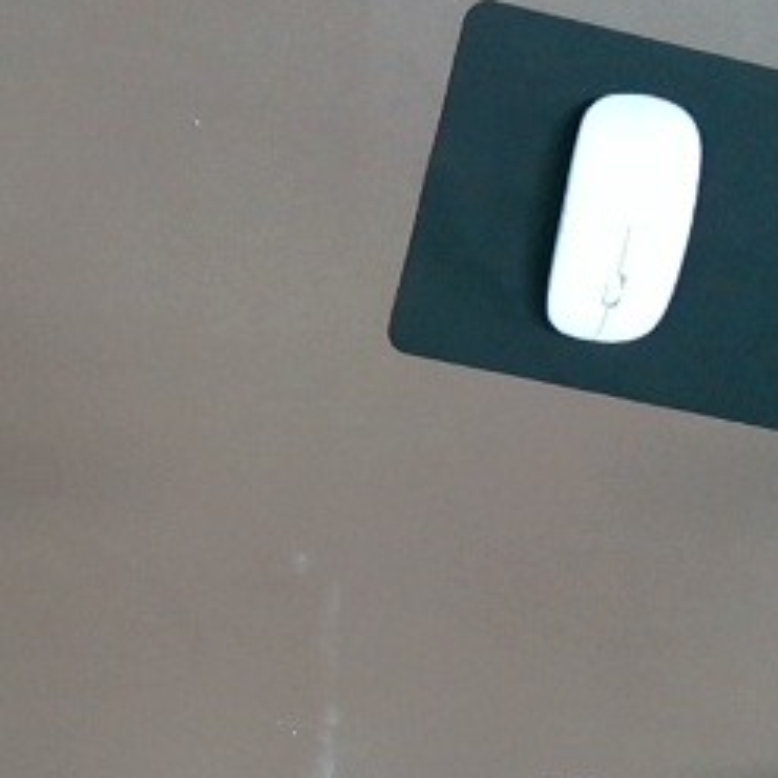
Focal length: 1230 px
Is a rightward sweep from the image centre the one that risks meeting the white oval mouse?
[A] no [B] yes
B
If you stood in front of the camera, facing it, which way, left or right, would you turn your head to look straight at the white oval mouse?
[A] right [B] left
B
